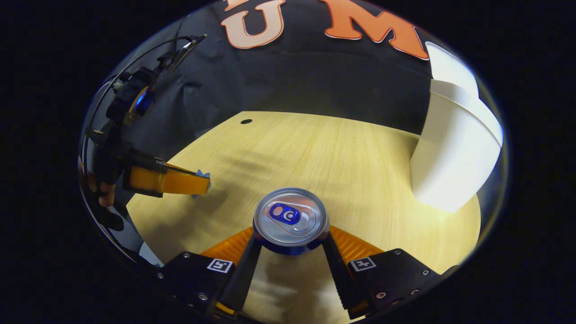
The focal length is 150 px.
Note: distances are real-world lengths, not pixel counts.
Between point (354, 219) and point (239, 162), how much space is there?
0.305 m

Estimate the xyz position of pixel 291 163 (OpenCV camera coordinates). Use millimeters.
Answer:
(6, -6, 344)

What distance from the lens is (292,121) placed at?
1.761ft

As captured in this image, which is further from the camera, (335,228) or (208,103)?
(208,103)

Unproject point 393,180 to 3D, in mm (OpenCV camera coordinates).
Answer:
(243, 38, 273)

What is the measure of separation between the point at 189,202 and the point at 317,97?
22.34 inches

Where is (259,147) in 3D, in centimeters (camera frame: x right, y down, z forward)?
(-8.3, -5.9, 40.6)

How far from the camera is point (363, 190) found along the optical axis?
0.263 meters

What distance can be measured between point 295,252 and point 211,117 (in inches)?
32.57

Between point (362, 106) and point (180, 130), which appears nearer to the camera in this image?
point (362, 106)

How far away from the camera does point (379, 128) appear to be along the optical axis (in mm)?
471

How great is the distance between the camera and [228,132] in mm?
511

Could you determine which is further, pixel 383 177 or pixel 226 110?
pixel 226 110

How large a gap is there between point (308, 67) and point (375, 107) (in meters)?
0.290

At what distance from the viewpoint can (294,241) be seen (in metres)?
0.089

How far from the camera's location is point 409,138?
1.343 feet

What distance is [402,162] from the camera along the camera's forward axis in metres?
0.316

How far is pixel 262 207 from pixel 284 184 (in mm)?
185

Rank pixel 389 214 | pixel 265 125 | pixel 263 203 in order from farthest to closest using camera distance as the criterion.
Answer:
pixel 265 125
pixel 389 214
pixel 263 203

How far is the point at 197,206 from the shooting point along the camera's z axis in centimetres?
25.7

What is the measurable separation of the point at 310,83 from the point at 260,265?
0.598 metres

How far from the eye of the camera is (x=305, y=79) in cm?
44.1

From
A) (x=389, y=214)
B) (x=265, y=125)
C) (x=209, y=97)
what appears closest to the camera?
(x=389, y=214)
